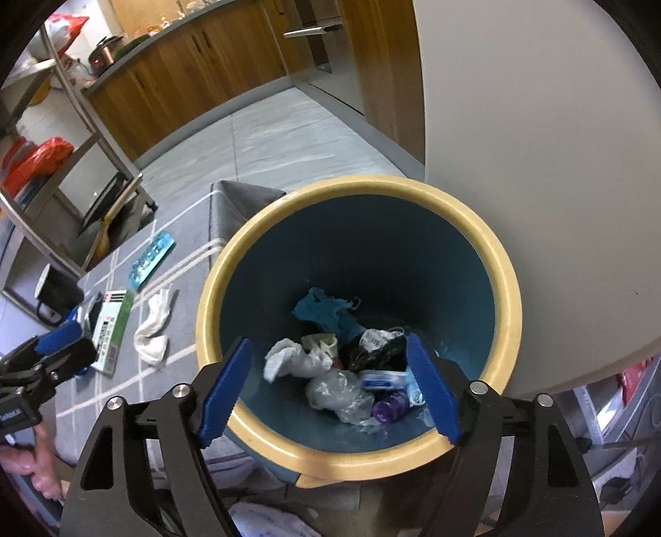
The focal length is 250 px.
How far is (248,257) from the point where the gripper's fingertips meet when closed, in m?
0.148

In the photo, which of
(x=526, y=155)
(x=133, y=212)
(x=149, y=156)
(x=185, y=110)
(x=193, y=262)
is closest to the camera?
(x=526, y=155)

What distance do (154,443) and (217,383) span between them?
0.724ft

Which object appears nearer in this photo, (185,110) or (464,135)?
(464,135)

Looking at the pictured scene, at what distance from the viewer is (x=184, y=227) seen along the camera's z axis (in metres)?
0.332

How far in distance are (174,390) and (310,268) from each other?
0.828 feet

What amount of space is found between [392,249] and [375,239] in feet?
0.073

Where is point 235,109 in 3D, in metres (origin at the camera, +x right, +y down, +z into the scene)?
(-0.608, -1.043, 1.294)

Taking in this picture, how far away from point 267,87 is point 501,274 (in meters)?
1.690

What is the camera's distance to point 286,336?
316 millimetres

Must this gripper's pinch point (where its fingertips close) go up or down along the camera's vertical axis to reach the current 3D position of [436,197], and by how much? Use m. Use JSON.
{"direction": "up", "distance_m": 0.104}

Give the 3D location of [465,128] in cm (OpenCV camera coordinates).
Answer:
(11.9, -12.8, 17.5)

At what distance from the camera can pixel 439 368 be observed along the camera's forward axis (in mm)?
83

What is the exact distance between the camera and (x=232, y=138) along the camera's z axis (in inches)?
40.91

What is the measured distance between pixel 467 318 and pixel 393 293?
0.443ft

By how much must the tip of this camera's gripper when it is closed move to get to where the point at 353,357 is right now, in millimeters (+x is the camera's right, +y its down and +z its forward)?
(29, 78, 202)

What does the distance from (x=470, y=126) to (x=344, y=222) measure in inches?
6.43

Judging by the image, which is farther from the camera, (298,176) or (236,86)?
(236,86)

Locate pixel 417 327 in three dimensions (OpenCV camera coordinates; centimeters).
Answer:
(12.8, 8.2, 35.9)

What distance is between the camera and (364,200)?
0.248 meters

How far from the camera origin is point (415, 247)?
258mm

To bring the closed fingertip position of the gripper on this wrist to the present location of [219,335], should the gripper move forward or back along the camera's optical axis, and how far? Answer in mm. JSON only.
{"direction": "forward", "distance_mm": 66}

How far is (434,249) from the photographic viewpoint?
0.782 ft

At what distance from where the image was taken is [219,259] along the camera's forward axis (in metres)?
0.226

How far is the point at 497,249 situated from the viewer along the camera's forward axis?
164 mm

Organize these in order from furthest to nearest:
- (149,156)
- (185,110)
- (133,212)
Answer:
1. (149,156)
2. (185,110)
3. (133,212)

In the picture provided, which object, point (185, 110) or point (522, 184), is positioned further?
point (185, 110)
